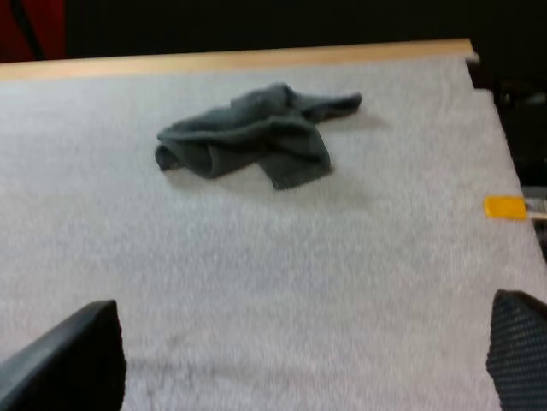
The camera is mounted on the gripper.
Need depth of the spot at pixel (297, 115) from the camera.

21.4 in or so.

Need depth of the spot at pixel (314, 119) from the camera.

23.0 in or so.

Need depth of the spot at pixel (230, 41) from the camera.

38.6 in or so.

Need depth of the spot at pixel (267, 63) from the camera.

28.8 in or so.

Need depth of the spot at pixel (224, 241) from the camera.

19.1 in or so.

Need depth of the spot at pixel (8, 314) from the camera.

17.9 in or so.

